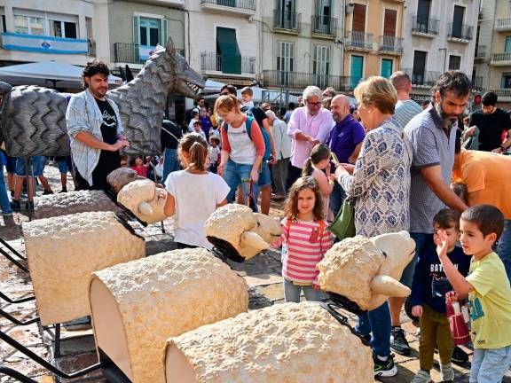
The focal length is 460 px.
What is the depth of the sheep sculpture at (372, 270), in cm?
163.8
